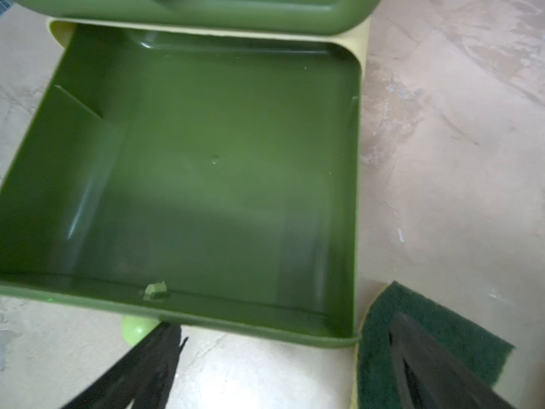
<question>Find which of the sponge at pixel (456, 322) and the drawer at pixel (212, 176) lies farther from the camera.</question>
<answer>The drawer.</answer>
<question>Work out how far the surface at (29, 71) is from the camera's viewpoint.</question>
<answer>9.8 inches.</answer>
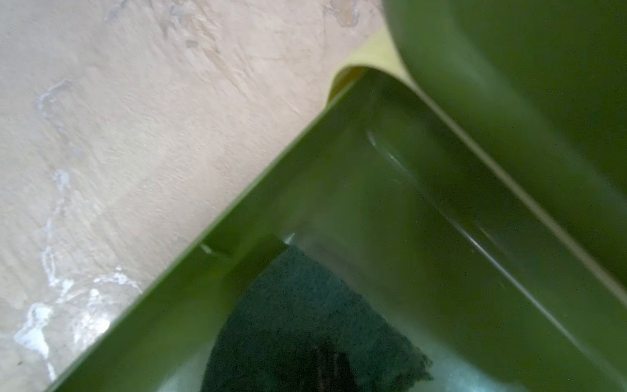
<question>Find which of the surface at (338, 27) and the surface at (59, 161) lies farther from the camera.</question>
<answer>The surface at (338, 27).</answer>
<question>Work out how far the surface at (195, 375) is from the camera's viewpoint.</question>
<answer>4.1 inches.</answer>
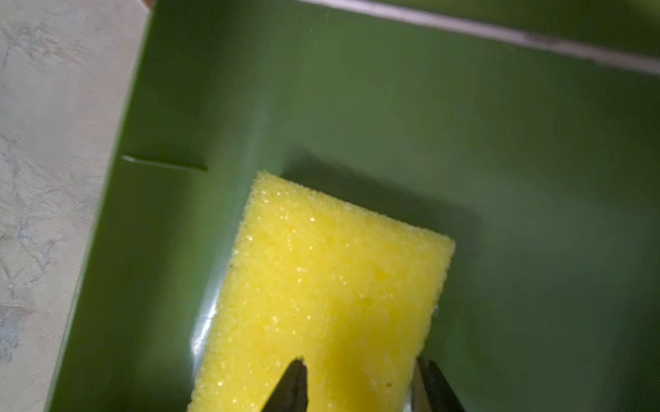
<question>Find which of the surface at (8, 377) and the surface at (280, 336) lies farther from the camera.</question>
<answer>The surface at (8, 377).</answer>
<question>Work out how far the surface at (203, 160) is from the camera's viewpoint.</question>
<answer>5.1 inches.</answer>
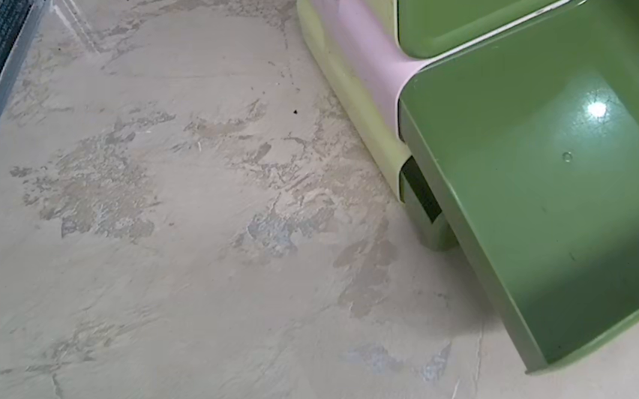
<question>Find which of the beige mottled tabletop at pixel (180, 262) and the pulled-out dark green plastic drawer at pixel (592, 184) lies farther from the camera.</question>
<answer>The beige mottled tabletop.</answer>
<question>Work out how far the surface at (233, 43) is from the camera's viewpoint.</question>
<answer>20.3 inches.</answer>
